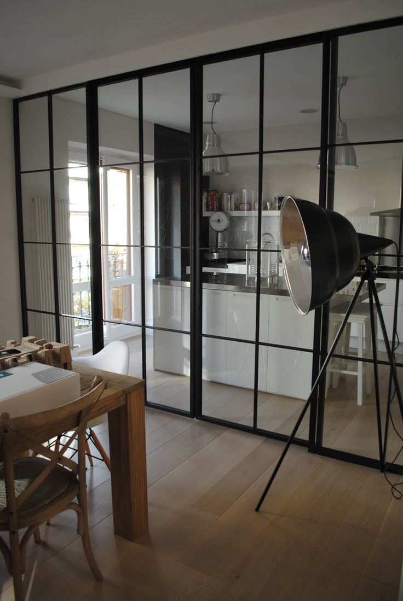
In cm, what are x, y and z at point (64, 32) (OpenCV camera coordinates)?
(-83, -163, 284)

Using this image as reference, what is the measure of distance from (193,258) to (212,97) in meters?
1.04

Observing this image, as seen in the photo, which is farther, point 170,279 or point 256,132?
point 170,279

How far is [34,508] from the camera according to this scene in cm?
161

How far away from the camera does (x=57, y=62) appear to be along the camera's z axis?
3.40m

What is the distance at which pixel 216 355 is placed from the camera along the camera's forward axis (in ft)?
10.7

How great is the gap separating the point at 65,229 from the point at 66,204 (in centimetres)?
20

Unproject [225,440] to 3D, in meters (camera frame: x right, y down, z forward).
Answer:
(0.16, 0.91, 3.05)

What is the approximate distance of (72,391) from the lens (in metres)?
1.79

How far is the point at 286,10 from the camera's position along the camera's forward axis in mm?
2533

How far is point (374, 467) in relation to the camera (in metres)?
2.71

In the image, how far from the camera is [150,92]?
3.21 m

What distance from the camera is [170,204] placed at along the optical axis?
3273 mm

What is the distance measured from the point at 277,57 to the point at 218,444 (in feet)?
7.77

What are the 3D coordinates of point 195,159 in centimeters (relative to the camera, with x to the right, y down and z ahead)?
(-4, -94, 311)

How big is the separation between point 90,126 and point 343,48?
1.86 meters

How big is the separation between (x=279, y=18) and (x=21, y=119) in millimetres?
2381

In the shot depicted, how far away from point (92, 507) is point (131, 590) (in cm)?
60

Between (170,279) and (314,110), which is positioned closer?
(314,110)

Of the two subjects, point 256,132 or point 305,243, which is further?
point 256,132

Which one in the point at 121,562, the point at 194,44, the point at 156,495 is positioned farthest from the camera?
the point at 194,44

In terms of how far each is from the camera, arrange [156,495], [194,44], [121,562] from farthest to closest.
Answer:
[194,44] → [156,495] → [121,562]

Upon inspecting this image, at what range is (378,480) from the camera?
2.59 meters
